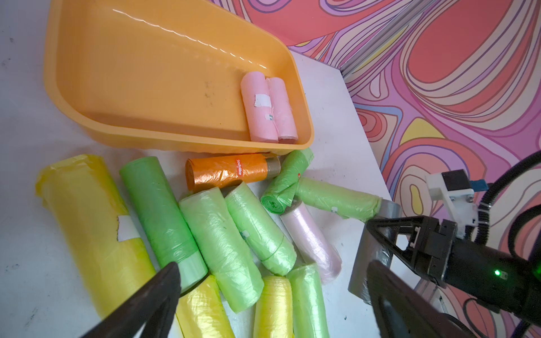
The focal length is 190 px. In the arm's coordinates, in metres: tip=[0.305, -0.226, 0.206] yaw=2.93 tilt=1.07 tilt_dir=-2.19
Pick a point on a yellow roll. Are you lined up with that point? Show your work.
Yellow roll: pixel (203, 319)
Spot straight below the gripper: (189, 270)
Gap right in the picture: about 0.021 m
Gap up in the picture: about -0.042 m
Picture right, in the arm's axes = (cos(yaw), sin(yaw)) = (cos(2.93), sin(2.93)) = (-0.978, 0.210)
Picture up, in the arm's axes = (-sin(yaw), cos(yaw)) = (-0.210, -0.978)
Move = gap right * picture right + gap up * picture up = 0.021 * (-0.978, 0.210) + (-0.042) * (-0.210, -0.978) = (-0.012, 0.045) m
Target = tip + move = (0.305, -0.226) + (-0.012, 0.045) = (0.293, -0.181) m
Length of the move = sqrt((-0.012)^2 + 0.045^2) = 0.047 m
Lined up (within 0.02 m)? 0.047 >= 0.02, so no
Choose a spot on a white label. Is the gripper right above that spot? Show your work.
White label: pixel (128, 233)
Spot straight below the gripper: (189, 270)
Gap right in the picture: about -0.064 m
Gap up in the picture: about 0.031 m
Picture right, in the arm's axes = (cos(yaw), sin(yaw)) = (cos(2.93), sin(2.93)) = (-0.978, 0.210)
Picture up, in the arm's axes = (-sin(yaw), cos(yaw)) = (-0.210, -0.978)
Move = gap right * picture right + gap up * picture up = -0.064 * (-0.978, 0.210) + 0.031 * (-0.210, -0.978) = (0.056, -0.044) m
Target = tip + move = (0.305, -0.226) + (0.056, -0.044) = (0.361, -0.270) m
Length of the move = sqrt(0.056^2 + (-0.044)^2) = 0.071 m
Lined up (within 0.02 m)? 0.071 >= 0.02, so no
